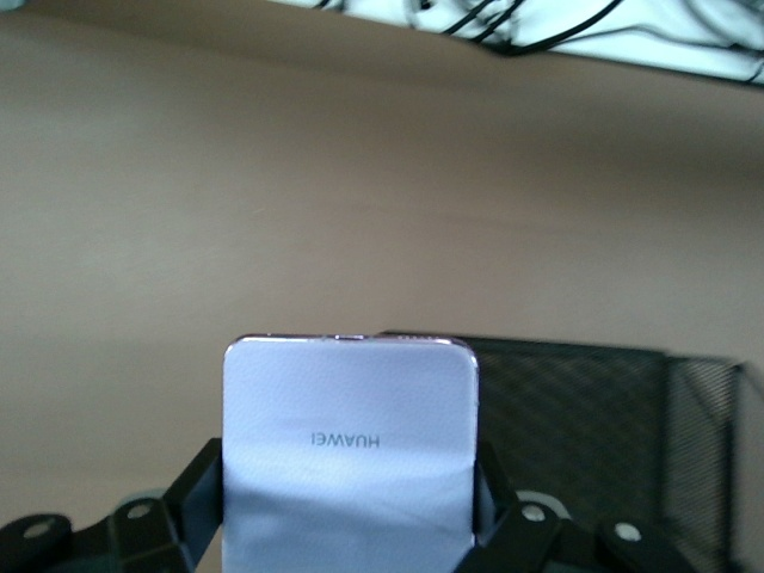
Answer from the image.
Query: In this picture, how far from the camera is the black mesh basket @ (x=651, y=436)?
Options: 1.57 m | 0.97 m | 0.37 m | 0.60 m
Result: 0.37 m
